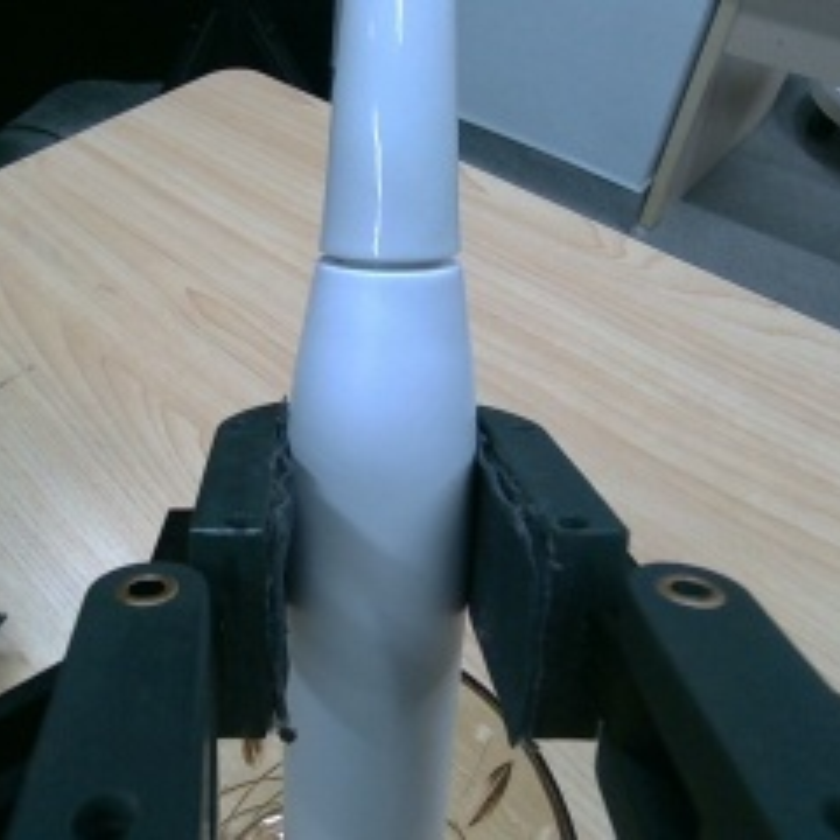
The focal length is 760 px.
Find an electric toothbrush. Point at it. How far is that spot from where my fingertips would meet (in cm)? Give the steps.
Where the fingertips would meet: pixel (370, 463), depth ≈ 11.2 cm
Electric toothbrush: pixel (383, 435), depth ≈ 8.6 cm
Forward = object depth - fingertip depth = 8.6 - 11.2 = -2.6 cm
Right of the fingertips ≈ -0.1 cm
Down from the fingertips ≈ -0.5 cm
Distance = √(forward² + right² + down²) = √((-2.6)² + (-0.1)² + (-0.5)²) = 2.6 cm
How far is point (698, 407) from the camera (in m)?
0.312
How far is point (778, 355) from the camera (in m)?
0.332
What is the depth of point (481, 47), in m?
1.384
